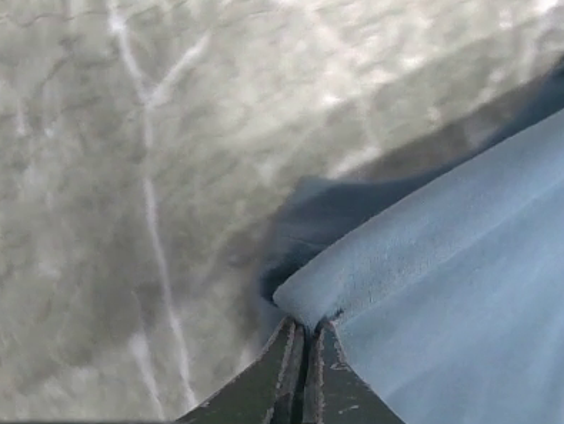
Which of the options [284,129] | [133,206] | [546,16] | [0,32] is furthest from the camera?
[546,16]

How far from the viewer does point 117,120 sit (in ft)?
0.563

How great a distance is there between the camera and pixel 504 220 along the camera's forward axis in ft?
0.714

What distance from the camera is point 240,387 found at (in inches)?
3.71

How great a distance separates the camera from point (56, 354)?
0.171 m

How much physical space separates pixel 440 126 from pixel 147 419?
16.3 centimetres

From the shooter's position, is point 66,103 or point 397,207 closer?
point 66,103

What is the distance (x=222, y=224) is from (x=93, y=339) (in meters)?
0.054

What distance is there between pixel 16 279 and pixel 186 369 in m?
0.062

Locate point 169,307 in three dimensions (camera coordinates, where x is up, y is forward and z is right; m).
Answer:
(-0.032, 0.186, -0.037)

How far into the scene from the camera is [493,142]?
0.836 feet

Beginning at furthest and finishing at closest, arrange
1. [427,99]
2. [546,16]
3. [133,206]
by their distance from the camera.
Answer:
[546,16] > [427,99] > [133,206]

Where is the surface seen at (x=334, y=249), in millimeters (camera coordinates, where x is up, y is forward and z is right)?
(-12, 174, 17)

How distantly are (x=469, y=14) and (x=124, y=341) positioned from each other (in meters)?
0.188

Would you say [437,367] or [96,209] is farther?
[437,367]

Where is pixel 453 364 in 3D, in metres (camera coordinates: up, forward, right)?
(-0.068, 0.239, 0.076)

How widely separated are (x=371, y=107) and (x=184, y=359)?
0.116 m

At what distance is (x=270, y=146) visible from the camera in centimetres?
19.8

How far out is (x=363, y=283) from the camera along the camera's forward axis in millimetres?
175

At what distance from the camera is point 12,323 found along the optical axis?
164 mm

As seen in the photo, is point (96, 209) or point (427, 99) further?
point (427, 99)

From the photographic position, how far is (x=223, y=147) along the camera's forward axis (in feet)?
0.620

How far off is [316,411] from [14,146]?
0.118 m
